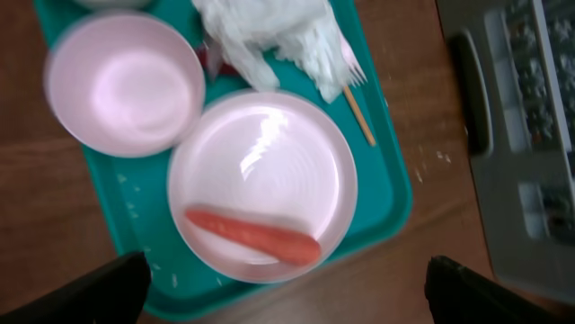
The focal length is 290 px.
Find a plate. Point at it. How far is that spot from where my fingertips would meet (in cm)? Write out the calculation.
Where the fingertips would meet: at (285, 266), depth ≈ 9.5 cm
Plate: at (262, 166), depth ≈ 30.5 cm
Forward = object depth − fingertip depth = 30.5 − 9.5 = 21.0 cm
Right of the fingertips ≈ -2.6 cm
Down from the fingertips ≈ -3.0 cm
Total distance = √(forward² + right² + down²) = √(21.0² + (-2.6)² + (-3.0)²) = 21.4 cm
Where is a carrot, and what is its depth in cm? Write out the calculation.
Pixel: (290, 246)
Opposite edges: (186, 217), (320, 255)
Span in pixels = √((320 − 186)² + (255 − 217)²) = 139 px
Real span ≈ 13.4 cm
Distance = focal length × real span ÷ span in pixels = 290 × 13.4 ÷ 139 = 28.0 cm
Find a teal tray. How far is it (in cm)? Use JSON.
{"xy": [128, 179], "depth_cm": 27.9}
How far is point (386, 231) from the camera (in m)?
0.32
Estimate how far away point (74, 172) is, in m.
0.27
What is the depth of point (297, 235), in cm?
28.9
